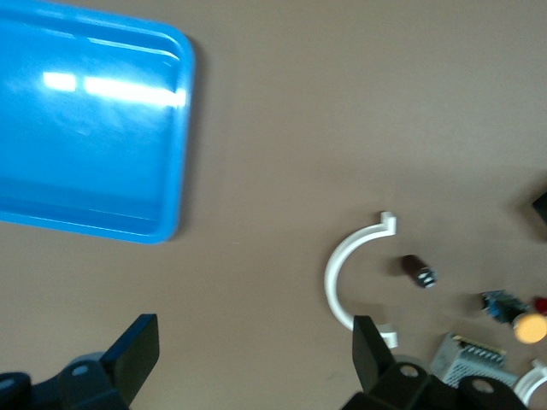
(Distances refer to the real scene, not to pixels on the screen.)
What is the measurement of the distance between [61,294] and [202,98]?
1.129ft

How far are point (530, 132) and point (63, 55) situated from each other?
0.596 metres

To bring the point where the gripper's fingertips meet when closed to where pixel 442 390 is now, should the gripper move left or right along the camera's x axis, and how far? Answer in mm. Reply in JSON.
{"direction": "right", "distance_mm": 62}

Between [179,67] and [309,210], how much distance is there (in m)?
0.244

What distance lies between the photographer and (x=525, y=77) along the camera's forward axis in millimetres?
411

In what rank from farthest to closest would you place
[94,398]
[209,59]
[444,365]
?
1. [444,365]
2. [209,59]
3. [94,398]

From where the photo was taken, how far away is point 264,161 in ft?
1.419

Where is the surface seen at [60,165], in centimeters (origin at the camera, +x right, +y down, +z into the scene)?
(-28.3, -5.7, 43.0)

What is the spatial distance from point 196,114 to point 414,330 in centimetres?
43.9

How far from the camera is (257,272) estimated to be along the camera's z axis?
46.9cm

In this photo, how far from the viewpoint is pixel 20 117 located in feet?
1.362

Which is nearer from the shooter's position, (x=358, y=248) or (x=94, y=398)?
(x=94, y=398)

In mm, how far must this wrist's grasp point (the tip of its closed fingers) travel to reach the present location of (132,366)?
60

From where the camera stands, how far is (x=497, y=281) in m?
0.477

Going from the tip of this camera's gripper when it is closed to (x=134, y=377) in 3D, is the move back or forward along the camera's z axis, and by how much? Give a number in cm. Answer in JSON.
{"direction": "back", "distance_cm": 3.8}

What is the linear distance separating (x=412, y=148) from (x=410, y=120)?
1.42 inches

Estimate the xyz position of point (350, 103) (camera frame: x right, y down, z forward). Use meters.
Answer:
(0.094, -0.132, 0.417)

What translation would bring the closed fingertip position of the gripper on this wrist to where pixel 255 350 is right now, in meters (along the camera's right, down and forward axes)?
(-0.021, 0.152, 0.334)

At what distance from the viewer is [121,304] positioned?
0.477 meters

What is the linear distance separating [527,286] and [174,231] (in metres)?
0.514

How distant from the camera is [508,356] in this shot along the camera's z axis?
1.665ft

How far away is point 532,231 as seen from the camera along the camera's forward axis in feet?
1.507

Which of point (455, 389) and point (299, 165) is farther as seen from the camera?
point (299, 165)

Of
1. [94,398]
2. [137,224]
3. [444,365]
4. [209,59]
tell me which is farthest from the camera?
[444,365]

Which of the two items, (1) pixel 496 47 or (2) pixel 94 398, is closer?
(2) pixel 94 398

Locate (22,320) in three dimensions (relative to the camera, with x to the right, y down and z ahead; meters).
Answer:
(-0.371, 0.164, 0.481)

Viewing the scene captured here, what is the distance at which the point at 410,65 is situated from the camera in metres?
0.407
